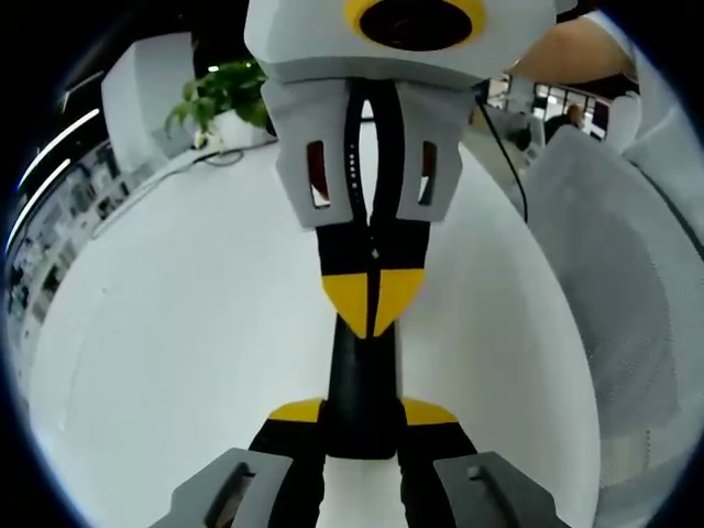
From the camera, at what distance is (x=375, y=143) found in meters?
0.435

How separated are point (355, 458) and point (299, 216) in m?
0.121

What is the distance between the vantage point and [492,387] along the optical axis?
0.126 metres

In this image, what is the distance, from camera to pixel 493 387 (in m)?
0.126

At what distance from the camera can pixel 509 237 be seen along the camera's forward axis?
223 millimetres

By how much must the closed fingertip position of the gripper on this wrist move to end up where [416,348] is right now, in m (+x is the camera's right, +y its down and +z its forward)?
(0.037, -0.007, 0.024)

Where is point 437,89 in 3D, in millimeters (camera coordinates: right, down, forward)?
(28, -74, 64)

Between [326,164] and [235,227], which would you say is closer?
[326,164]

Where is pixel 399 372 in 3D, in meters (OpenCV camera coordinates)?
(0.022, 0.056, 0.138)

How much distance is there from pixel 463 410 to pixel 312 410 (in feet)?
0.300

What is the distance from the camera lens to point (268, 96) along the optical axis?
0.197 feet

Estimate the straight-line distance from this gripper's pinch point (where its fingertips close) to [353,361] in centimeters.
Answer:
0.9

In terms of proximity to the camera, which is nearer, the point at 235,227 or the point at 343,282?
the point at 343,282

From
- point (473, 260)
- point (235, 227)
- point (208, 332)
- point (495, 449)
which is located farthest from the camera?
point (235, 227)

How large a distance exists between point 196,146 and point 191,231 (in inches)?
34.27

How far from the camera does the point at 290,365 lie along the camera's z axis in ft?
0.466

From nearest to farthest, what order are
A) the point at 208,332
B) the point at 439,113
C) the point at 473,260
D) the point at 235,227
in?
the point at 439,113
the point at 208,332
the point at 473,260
the point at 235,227

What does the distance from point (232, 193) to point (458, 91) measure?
0.363m

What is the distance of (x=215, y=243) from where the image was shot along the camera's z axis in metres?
0.231

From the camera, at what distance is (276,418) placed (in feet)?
0.252

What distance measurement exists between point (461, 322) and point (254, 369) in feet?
0.491

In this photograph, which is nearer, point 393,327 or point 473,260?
point 393,327

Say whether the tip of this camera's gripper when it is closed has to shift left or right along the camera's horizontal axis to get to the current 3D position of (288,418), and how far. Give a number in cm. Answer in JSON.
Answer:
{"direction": "left", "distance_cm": 2.7}

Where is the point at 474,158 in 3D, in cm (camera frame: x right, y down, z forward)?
(22.5, -25.3, 39.2)

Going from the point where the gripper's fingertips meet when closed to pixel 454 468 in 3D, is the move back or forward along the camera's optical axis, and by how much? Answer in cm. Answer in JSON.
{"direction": "back", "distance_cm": 7.7}

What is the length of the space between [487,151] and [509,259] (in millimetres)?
2171

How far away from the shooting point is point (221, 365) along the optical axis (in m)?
0.139
